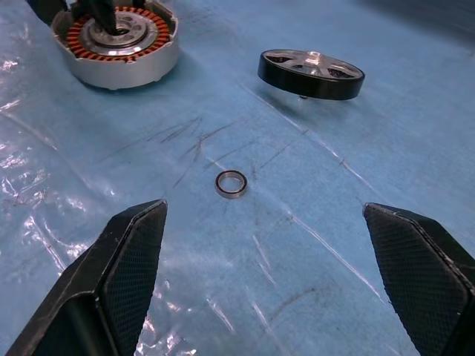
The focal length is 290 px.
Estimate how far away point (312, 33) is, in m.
0.32
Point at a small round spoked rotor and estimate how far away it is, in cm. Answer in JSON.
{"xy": [312, 73], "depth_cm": 21.3}
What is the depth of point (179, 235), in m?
0.17
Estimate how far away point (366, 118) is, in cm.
24.0
